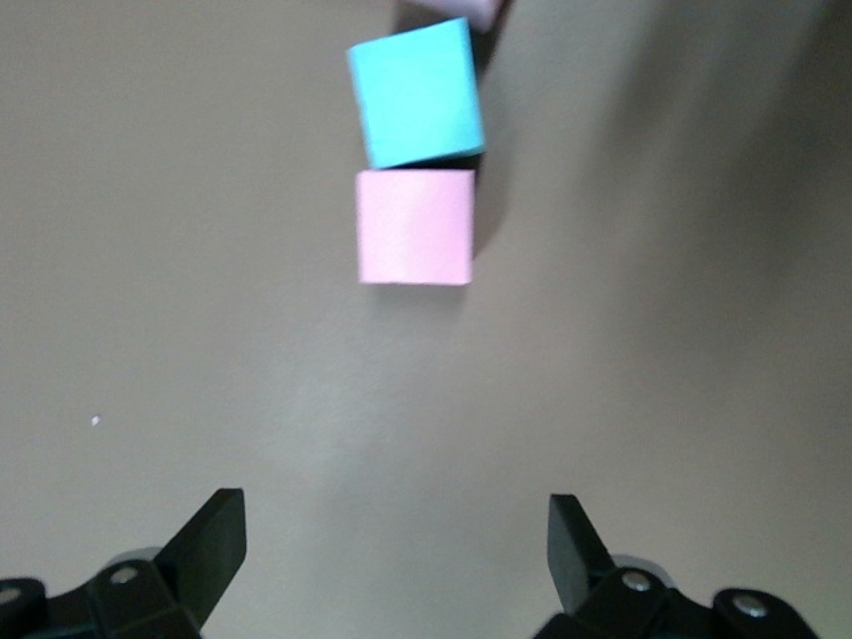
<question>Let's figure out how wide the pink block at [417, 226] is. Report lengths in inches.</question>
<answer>Best guess: 2.4 in.</answer>
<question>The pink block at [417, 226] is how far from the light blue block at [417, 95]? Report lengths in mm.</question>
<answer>About 66 mm.</answer>
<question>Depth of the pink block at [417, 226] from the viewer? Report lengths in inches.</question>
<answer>Maybe 10.8 in.</answer>
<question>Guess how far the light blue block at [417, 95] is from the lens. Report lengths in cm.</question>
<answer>I'd estimate 26.2 cm.</answer>
